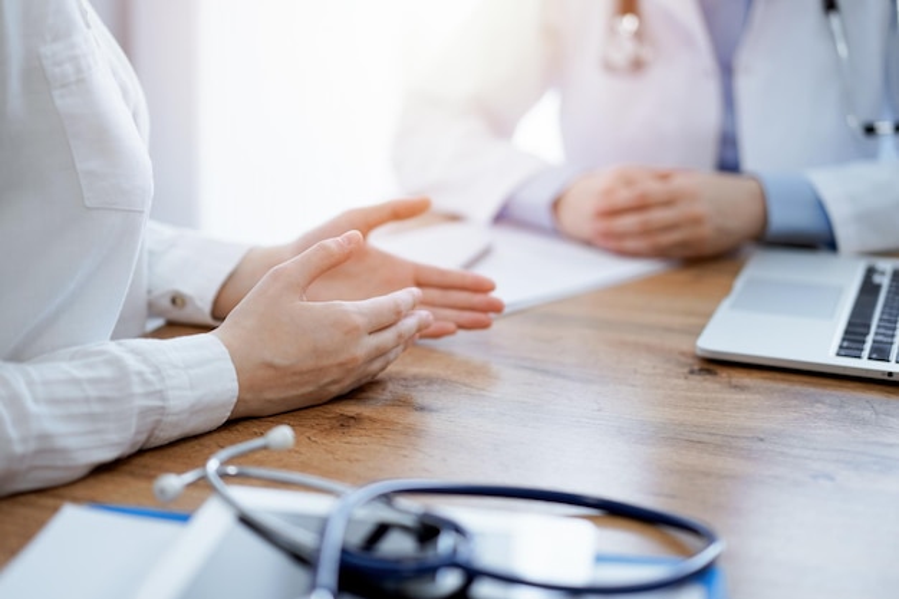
Question: The paper on table at (x=519, y=259), length end to end, in meters? Reply in plain English.
Answer: Around 0.27 m, longest side.

Question: How far away does the paper on table at (x=519, y=259) sit from the point where this was shot, in meters? Reply in plain English.
Answer: The paper on table at (x=519, y=259) sits about 1.57 m away.

